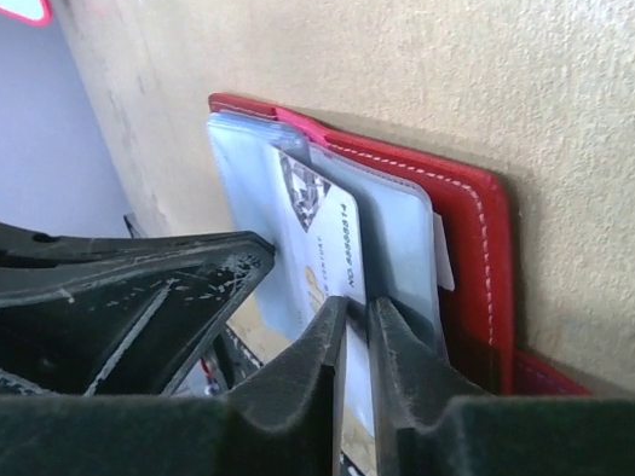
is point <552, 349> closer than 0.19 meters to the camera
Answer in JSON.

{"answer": true}

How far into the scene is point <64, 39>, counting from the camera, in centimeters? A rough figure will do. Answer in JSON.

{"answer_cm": 67}

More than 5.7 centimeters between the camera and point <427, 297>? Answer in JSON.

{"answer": true}

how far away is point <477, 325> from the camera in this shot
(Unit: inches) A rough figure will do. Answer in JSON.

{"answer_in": 4}

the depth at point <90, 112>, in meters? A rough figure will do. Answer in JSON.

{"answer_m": 0.70}

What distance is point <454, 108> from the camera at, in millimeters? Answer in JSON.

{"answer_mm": 101}

